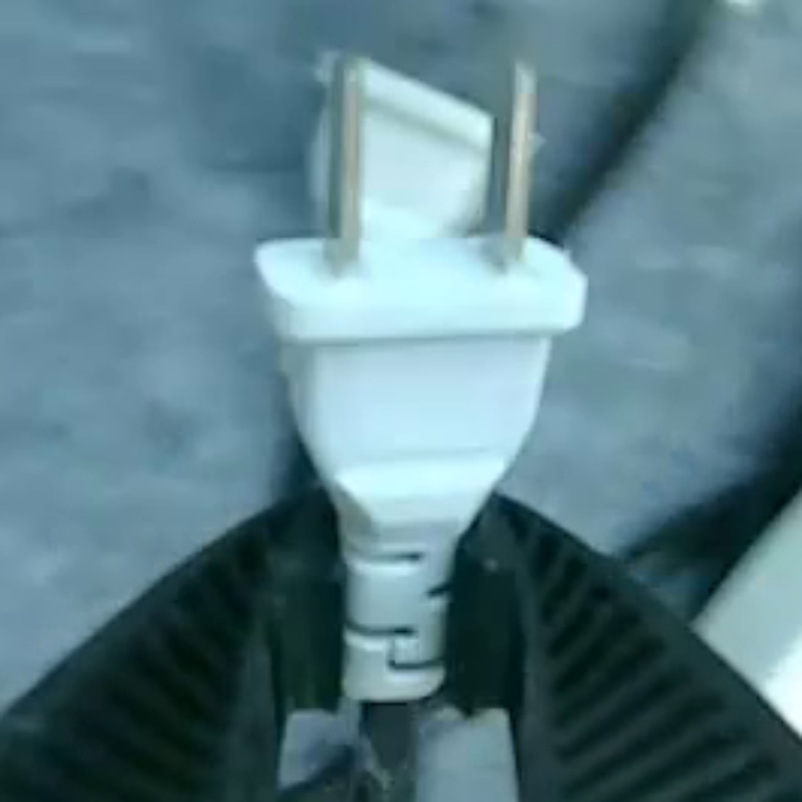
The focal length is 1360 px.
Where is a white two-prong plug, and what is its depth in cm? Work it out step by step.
Position in the image: (417, 339)
Endpoints: (294, 397), (550, 344)
Apparent size = √((550 - 294)² + (397 - 344)²) = 261 px
True size ≈ 2.2 cm
Distance = focal length × true size / apparent size = 1360 × 2.2 / 261 = 11.5 cm
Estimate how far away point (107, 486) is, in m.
0.17
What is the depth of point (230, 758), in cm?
9.5
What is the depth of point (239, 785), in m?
0.09
